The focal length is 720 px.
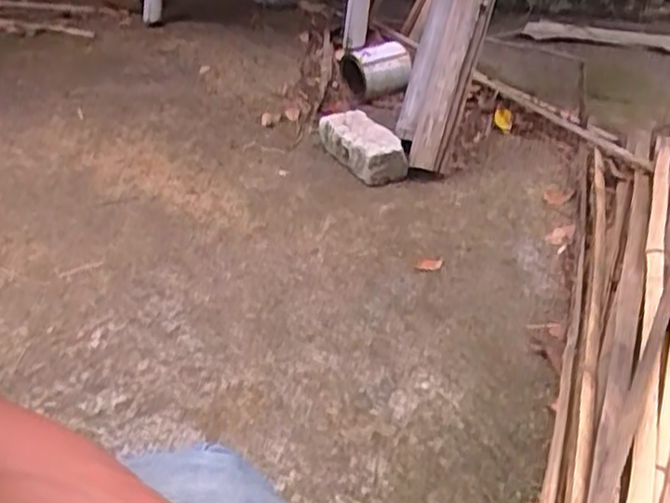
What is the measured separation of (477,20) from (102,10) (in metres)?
1.206

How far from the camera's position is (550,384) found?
906 mm

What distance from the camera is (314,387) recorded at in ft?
3.002

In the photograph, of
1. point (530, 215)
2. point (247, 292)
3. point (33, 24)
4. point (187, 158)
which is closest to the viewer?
point (247, 292)

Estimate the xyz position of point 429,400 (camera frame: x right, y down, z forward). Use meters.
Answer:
(0.117, 0.184, 0.887)

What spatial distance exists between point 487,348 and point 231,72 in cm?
106.9

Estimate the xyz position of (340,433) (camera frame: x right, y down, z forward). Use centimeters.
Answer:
(0.6, 21.6, 85.3)

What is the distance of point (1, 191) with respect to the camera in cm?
134.1

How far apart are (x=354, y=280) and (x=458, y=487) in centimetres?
38.8

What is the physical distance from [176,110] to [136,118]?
3.49 inches

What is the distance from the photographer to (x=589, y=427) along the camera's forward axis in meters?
0.757

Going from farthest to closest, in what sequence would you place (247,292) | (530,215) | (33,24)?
(33,24) → (530,215) → (247,292)

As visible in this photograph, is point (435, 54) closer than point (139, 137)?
Yes

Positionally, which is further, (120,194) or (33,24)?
(33,24)

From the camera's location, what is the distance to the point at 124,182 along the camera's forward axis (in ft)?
4.388

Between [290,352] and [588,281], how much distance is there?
0.434 m

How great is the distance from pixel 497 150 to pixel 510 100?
175mm

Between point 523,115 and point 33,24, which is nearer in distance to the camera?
point 523,115

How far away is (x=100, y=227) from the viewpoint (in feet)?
4.001

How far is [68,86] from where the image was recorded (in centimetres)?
169.5

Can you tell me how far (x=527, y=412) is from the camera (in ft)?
2.854

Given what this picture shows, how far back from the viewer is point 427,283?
3.479 feet

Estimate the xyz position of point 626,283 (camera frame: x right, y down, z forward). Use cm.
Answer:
(40.6, 4.5, 98.5)
